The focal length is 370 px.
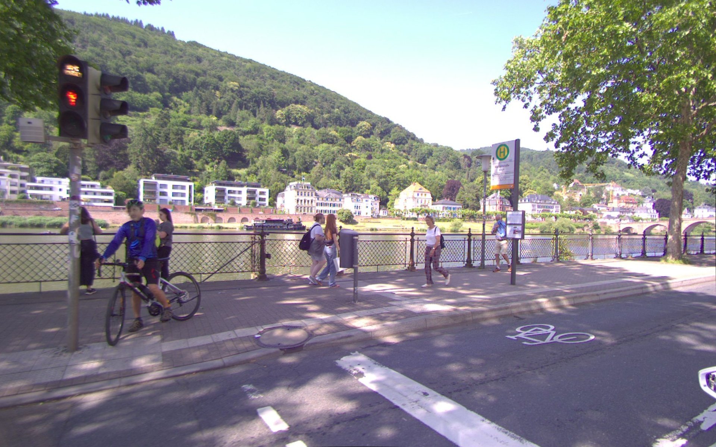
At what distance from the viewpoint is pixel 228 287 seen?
7986 mm

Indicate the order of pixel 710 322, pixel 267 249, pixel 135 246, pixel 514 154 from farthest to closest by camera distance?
pixel 267 249 → pixel 514 154 → pixel 710 322 → pixel 135 246

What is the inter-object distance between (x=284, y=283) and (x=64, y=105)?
5454 millimetres

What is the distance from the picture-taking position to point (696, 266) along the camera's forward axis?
43.6 ft

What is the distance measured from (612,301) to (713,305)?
1770mm

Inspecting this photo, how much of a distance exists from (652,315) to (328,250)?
20.4 feet

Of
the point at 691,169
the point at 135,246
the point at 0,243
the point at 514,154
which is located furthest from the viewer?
the point at 691,169

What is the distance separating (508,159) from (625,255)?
1321 centimetres

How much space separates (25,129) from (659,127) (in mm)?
17180

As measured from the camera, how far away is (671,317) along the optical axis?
639 centimetres

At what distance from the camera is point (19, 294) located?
6716 mm

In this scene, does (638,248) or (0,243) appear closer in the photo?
(0,243)

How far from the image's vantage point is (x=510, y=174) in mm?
9071

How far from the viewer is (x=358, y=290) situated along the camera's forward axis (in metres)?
7.89

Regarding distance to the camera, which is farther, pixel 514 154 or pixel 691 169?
pixel 691 169

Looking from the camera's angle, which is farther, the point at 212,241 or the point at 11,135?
the point at 212,241

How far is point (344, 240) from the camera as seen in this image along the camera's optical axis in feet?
22.0

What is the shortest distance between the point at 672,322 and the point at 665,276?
539 centimetres

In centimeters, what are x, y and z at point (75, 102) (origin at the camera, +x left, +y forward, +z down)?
(310, 400, -130)

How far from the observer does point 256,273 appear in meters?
9.11

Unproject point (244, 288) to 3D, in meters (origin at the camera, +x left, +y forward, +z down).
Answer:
(2.49, 7.84, 1.28)

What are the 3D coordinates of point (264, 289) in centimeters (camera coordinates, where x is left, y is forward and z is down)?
(207, 791, 131)

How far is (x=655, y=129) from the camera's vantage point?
13.1 m
